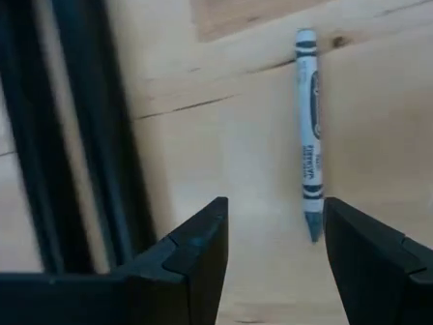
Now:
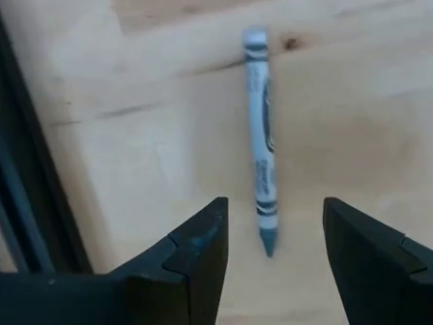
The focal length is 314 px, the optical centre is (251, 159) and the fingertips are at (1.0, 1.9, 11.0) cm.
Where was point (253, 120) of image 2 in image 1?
[302, 109]
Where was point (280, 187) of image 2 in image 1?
[327, 172]
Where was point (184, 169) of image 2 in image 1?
[241, 155]
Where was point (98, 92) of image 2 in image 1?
[175, 89]
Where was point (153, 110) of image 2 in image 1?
[218, 104]
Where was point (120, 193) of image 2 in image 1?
[186, 176]
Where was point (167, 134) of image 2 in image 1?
[228, 124]
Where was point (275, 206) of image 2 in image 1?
[321, 189]
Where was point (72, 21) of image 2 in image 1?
[160, 34]
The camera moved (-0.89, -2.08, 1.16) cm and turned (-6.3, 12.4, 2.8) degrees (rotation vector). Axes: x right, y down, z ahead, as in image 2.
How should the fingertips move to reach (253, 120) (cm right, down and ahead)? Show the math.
Match in image 1: (302, 109)
Lens distortion: small
With the camera's turn undone = (302, 109) rotated by (6.3, -12.4, -2.8) degrees = (231, 73)
Parallax in y = 73 − 120 = -47 px
Pixels from centre = 73 − 159 = -86 px
Depth = (focal length × move down − pixels from centre × move ahead) ÷ parallax = (314 × (-2.08) − (-86) × 1.16) ÷ (-47) = (-653.12 − (-99.76)) ÷ (-47) = -553.36 ÷ (-47) = 11.8 cm
Right of the camera = (x − centre x) × depth ÷ focal length = (253 − 251) × 11.8 ÷ 314 = 0.1 cm
Down from the camera = (y − centre y) × depth ÷ focal length = (120 − 159) × 11.8 ÷ 314 = -1.5 cm
From the fingertips = (right, down, depth) − fingertips = (0.1, -1.5, 11.8) − (1.0, 1.9, 11.0) = (-0.9, -3.4, 0.8) cm
Between the fingers? no
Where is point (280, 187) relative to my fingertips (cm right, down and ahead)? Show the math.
Match in image 1: (327, 172)
Lens distortion: small
With the camera's turn undone = (327, 172) rotated by (6.3, -12.4, -2.8) degrees = (257, 135)
Parallax in y = 135 − 187 = -52 px
Pixels from centre = 135 − 159 = -24 px
Depth = (focal length × move down − pixels from centre × move ahead) ÷ parallax = (314 × (-2.08) − (-24) × 1.16) ÷ (-52) = (-653.12 − (-27.84)) ÷ (-52) = -625.28 ÷ (-52) = 12.0 cm
Right of the camera = (x − centre x) × depth ÷ focal length = (280 − 251) × 12.0 ÷ 314 = 1.1 cm
Down from the camera = (y − centre y) × depth ÷ focal length = (187 − 159) × 12.0 ÷ 314 = 1.1 cm
From the fingertips = (right, down, depth) − fingertips = (1.1, 1.1, 12.0) − (1.0, 1.9, 11.0) = (0.1, -0.8, 1.0) cm
Between the fingers? maybe
